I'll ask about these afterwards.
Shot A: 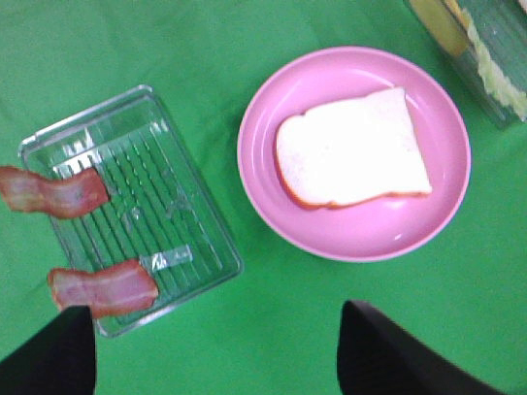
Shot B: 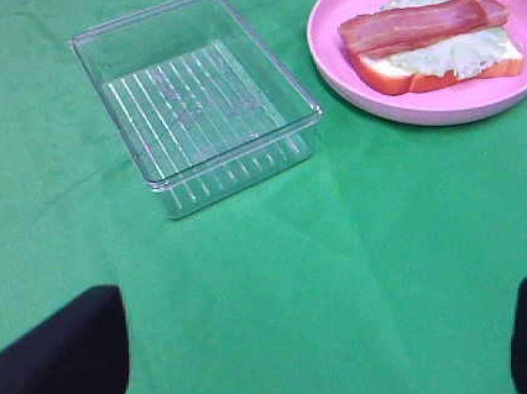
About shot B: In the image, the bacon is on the right.
